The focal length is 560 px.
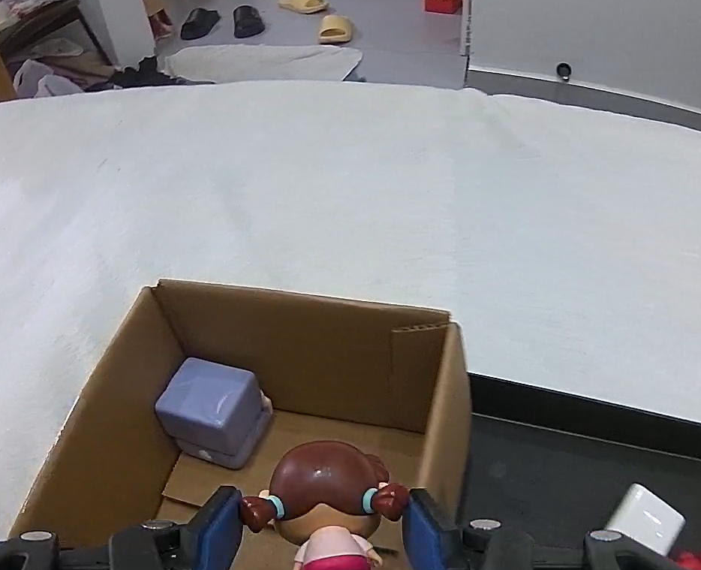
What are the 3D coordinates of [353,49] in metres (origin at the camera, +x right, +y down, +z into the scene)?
(0.017, -0.770, 1.709)

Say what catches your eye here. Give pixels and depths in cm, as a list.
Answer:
- black tray (645, 464): 27.4 cm
- lilac block (214, 413): 26.0 cm
- small doll (324, 498): 12.7 cm
- white block (647, 518): 23.6 cm
- white cloth (308, 194): 46.6 cm

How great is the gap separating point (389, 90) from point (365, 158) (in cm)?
13.6

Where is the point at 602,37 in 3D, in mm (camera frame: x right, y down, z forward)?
(663, -675, 1279)

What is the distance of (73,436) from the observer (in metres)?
0.215

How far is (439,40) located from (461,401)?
1.753m

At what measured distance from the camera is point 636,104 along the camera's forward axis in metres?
1.354

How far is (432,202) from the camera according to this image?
1.464 feet

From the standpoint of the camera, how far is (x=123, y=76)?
1.612 metres

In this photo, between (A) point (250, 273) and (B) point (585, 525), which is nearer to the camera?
(B) point (585, 525)

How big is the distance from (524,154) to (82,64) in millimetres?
1493

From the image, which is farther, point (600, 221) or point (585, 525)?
point (600, 221)

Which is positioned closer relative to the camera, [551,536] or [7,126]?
[551,536]

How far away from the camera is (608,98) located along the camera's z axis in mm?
1371

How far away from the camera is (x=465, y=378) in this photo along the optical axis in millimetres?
235

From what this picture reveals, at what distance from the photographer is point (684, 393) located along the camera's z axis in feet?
1.003

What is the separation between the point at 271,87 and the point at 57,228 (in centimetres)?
28.6

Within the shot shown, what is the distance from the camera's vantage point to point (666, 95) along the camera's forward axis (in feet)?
4.320
